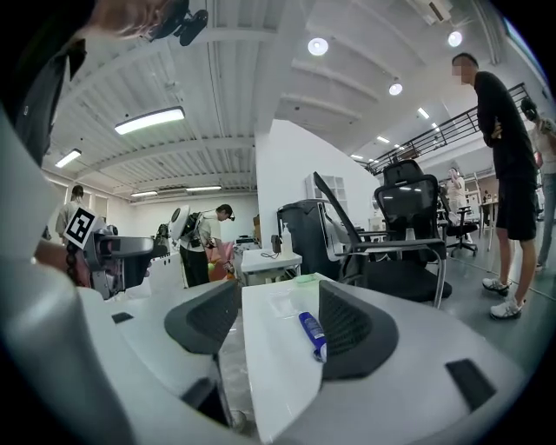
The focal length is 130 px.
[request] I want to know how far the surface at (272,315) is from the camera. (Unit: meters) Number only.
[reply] 0.371
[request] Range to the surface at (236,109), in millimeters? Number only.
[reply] 1645
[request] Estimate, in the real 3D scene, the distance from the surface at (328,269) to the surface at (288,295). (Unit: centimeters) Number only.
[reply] 118.5
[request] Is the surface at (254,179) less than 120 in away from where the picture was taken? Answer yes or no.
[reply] no
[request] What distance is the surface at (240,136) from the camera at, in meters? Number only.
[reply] 2.311
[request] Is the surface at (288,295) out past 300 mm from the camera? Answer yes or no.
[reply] yes
